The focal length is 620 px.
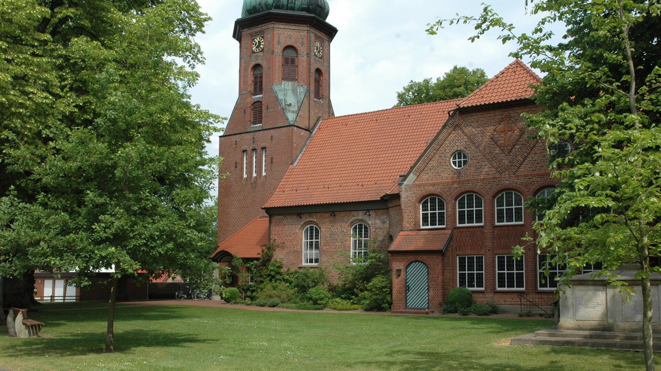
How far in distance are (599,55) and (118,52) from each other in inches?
565

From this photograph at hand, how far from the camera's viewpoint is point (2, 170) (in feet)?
66.4

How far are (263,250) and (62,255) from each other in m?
20.2

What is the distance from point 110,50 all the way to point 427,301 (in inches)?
595

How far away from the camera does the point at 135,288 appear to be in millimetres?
39375

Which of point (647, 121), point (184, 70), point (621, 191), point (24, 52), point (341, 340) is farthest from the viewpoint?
point (184, 70)

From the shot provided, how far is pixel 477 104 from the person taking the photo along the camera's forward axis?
2541 cm

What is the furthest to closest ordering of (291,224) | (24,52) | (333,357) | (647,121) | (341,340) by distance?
1. (291,224)
2. (24,52)
3. (341,340)
4. (333,357)
5. (647,121)

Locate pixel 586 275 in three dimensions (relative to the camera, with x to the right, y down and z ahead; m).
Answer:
(6.00, 2.12, 14.66)

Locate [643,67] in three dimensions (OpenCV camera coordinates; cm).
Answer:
(843, -317, 1683)

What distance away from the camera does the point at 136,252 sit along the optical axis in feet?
42.0

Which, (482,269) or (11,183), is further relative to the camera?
(482,269)

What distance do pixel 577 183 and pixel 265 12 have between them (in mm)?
31741

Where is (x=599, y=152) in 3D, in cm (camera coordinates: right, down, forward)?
(354, -43, 822)

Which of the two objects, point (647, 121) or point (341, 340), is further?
point (341, 340)

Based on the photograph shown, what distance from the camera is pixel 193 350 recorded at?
43.9 feet

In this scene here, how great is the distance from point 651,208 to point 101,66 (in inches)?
669

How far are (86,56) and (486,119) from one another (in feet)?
50.0

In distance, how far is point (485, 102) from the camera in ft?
82.7

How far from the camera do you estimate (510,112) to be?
2491 cm

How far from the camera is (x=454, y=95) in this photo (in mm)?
40750

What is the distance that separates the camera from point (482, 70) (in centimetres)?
4166

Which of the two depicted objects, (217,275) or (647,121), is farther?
(217,275)
